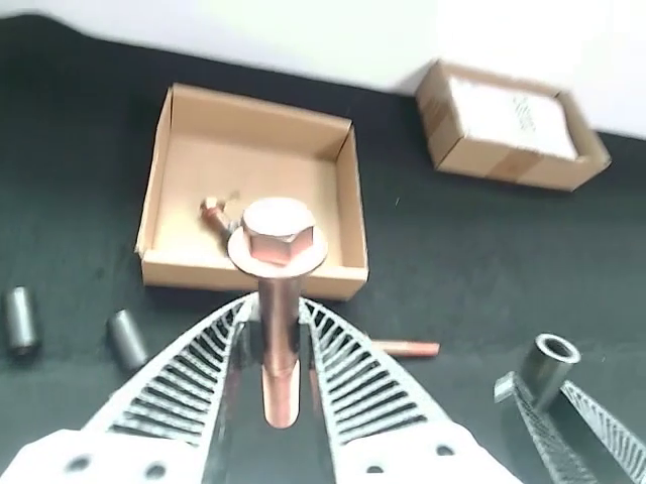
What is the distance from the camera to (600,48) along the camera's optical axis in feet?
1.711

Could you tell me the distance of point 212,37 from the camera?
0.455 meters

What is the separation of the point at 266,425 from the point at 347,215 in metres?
0.174

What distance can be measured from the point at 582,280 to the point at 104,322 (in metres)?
0.415

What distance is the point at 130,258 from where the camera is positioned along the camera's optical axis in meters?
0.316

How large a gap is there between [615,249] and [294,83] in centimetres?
37.3

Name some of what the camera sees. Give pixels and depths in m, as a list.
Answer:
- copper-coloured flanged hex bolt (275,253): 0.101 m

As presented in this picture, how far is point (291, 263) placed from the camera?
103 mm

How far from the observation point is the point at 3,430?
0.246 m

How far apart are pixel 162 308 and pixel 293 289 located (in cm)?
22.4

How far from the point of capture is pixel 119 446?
0.242ft

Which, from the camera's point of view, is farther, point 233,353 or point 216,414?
point 233,353

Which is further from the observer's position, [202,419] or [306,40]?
[306,40]

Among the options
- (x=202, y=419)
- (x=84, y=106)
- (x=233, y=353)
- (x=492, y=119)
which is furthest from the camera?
(x=492, y=119)

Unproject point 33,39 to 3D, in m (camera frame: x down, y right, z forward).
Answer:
(-0.174, -0.248, 0.390)

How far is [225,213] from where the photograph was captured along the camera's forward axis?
0.357 meters

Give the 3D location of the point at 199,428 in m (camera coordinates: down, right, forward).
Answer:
(0.033, -0.022, 0.083)

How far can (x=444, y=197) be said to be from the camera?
0.441 meters
